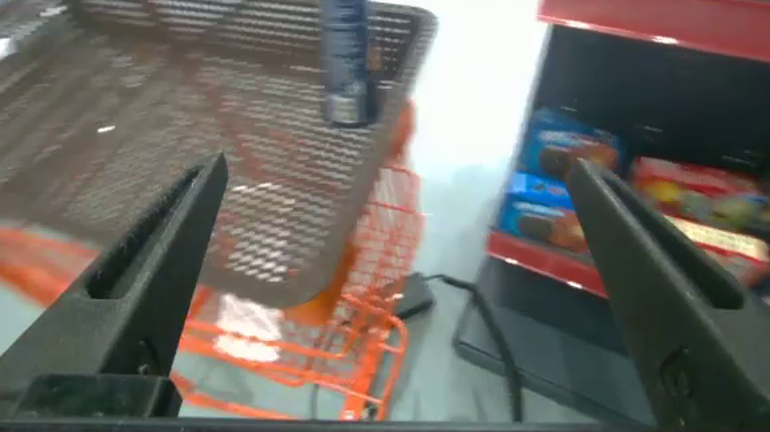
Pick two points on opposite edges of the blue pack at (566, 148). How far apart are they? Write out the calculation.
Actual size ≈ 13.4 cm
Endpoints: (525, 138), (622, 162)
Size in the image = √((622 - 525)² + (162 - 138)²) = 100 px
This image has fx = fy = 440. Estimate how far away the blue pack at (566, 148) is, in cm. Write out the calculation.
Depth = focal length × actual size / size in the image = 440 × 13.4 / 100 = 59.0 cm
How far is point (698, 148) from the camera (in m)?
0.564
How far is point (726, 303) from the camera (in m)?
0.079
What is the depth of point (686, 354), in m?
0.078
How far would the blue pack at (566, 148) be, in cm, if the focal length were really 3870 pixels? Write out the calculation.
Depth = focal length × actual size / size in the image = 3870 × 13.4 / 100 = 518.6 cm
